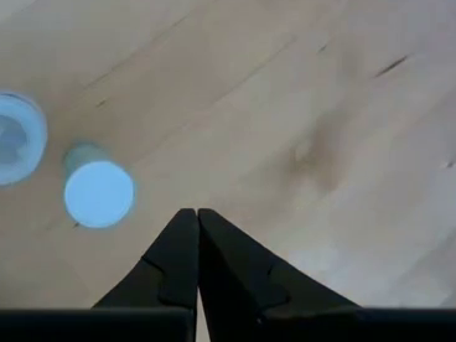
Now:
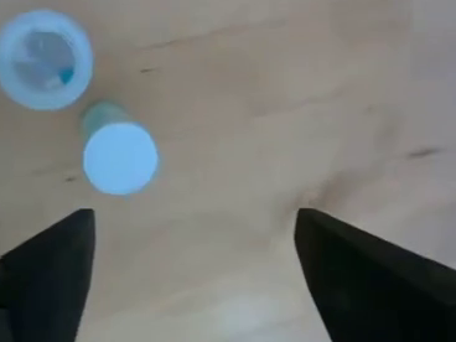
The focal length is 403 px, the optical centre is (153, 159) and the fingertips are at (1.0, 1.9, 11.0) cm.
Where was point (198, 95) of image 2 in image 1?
[156, 104]
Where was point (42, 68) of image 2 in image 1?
[6, 142]
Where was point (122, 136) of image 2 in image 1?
[91, 176]
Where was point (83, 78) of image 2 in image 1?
[39, 140]
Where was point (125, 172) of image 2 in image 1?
[108, 204]
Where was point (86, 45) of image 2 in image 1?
[32, 109]
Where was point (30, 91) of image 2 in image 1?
out of view
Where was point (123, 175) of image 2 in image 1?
[107, 207]
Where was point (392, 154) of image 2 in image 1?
[362, 79]
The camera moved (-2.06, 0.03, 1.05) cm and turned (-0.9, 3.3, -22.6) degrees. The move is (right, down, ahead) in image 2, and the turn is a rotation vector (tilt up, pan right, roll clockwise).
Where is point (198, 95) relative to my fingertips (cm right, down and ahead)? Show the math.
Match in image 1: (156, 104)
Lens distortion: small
With the camera's turn undone = (156, 104) rotated by (0.9, -3.3, 22.6) degrees = (156, 99)
Disparity in x = 156 - 198 = -42 px
Pixels from centre = 156 - 153 = 3 px
Depth = (focal length × move right - pixels from centre × move ahead) / disparity = (403 × (-2.06) - 3 × 1.05) / (-42) = (-830.18 - 3.15) / (-42) = -833.33 / (-42) = 19.8 cm
Right of the camera = (x - centre x) × depth / focal length = (198 - 153) × 19.8 / 403 = 2.2 cm
Down from the camera = (y - centre y) × depth / focal length = (95 - 159) × 19.8 / 403 = -3.1 cm
Offset = (right, down, depth) - fingertips = (2.2, -3.1, 19.8) - (1.0, 1.9, 11.0) = (1.2, -5.0, 8.8) cm
Is that point where the fingertips would close? no
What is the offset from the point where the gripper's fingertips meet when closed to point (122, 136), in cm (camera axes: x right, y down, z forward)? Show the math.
Match in image 1: (91, 176)
Lens distortion: small
With the camera's turn undone = (91, 176) rotated by (0.9, -3.3, 22.6) degrees = (67, 140)
Disparity in x = 67 - 122 = -55 px
Pixels from centre = 67 - 153 = -86 px
Depth = (focal length × move right - pixels from centre × move ahead) / disparity = (403 × (-2.06) - (-86) × 1.05) / (-55) = (-830.18 - (-90.3)) / (-55) = -739.88 / (-55) = 13.5 cm
Right of the camera = (x - centre x) × depth / focal length = (122 - 153) × 13.5 / 403 = -1.0 cm
Down from the camera = (y - centre y) × depth / focal length = (136 - 159) × 13.5 / 403 = -0.8 cm
Offset = (right, down, depth) - fingertips = (-1.0, -0.8, 13.5) - (1.0, 1.9, 11.0) = (-2.0, -2.7, 2.5) cm
Is that point where the fingertips would close? no
